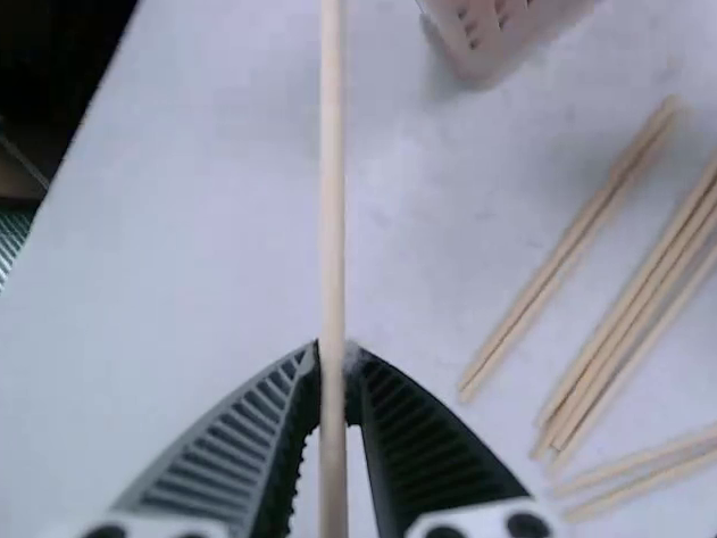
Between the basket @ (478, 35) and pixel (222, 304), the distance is 10 inches.
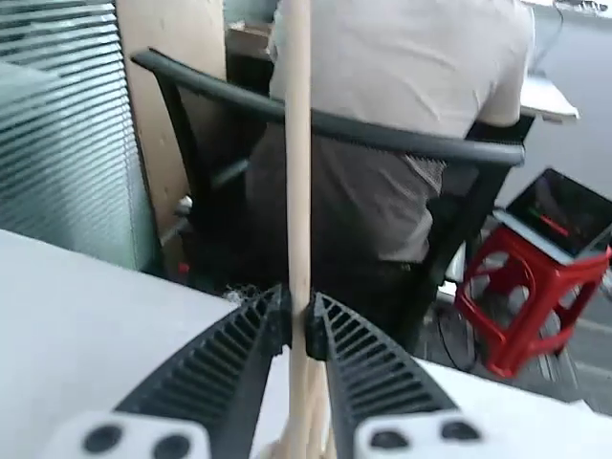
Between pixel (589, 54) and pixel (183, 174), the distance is 59 inches.
